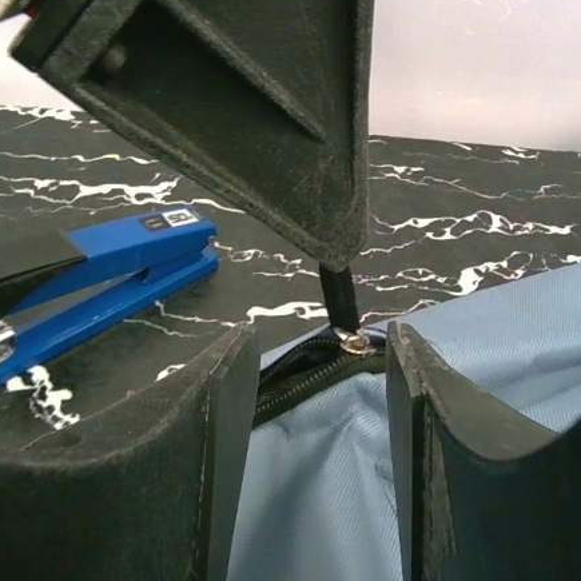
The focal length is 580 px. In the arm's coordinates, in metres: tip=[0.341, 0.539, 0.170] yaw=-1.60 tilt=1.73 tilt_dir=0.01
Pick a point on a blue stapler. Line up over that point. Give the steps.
Blue stapler: pixel (146, 254)
Where the gripper would land: (286, 461)
Offset right in the image ≈ -0.080 m
Offset up in the image ≈ 0.139 m
Image right, in the arm's axes = (cos(yaw), sin(yaw)) = (cos(-1.60), sin(-1.60)) = (-0.029, -1.000)
Image up, in the arm's axes = (-sin(yaw), cos(yaw)) = (1.000, -0.029)
Move = offset right × image right + offset up × image up = -0.080 × (-0.029, -1.000) + 0.139 × (1.000, -0.029) = (0.141, 0.076) m
Goal = tip + move = (0.341, 0.539) + (0.141, 0.076) = (0.482, 0.615) m
Distance to move = √(0.141² + 0.076²) = 0.160 m
Lined up before the move (within 0.02 m)? 0.160 ≥ 0.02, so no
